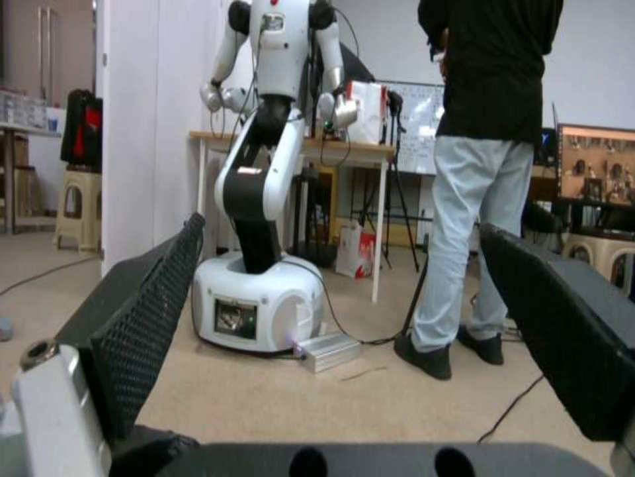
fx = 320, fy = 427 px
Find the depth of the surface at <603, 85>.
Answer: 3.76m.
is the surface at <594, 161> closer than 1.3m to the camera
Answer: No.
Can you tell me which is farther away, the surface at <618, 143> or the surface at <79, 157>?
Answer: The surface at <79, 157>.
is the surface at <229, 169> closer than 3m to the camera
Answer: Yes.
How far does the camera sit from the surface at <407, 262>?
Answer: 3.10m.
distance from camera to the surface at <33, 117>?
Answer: 3.21m.
